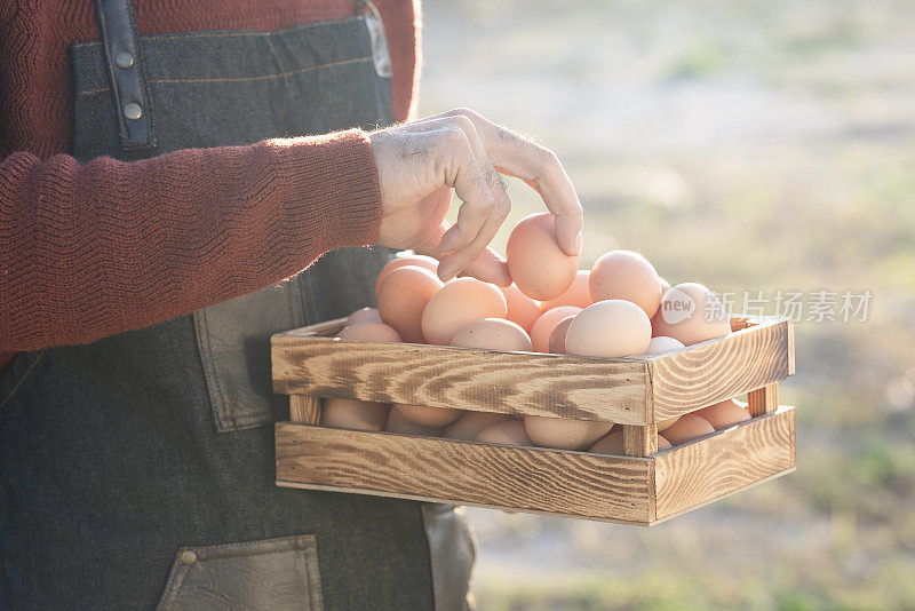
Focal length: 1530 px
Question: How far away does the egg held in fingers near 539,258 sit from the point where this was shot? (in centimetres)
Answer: Roughly 107.3 centimetres

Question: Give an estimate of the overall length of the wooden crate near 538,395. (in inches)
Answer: Roughly 12.9 inches

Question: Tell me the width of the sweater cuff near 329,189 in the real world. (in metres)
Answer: Roughly 0.073 metres

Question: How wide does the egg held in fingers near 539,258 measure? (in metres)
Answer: Roughly 0.050 metres

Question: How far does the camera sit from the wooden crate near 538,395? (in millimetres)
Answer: Roughly 958 millimetres

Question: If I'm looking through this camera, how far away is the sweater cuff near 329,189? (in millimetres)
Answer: Roughly 946 millimetres

